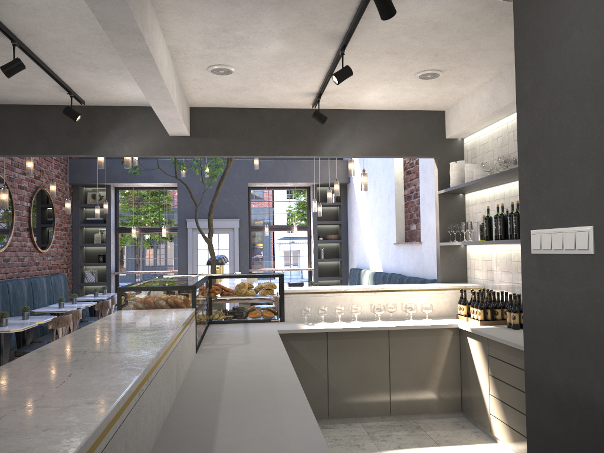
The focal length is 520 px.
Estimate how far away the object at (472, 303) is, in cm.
491.1
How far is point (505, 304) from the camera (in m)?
4.543
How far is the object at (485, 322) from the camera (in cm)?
463.5
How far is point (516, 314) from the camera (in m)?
4.250
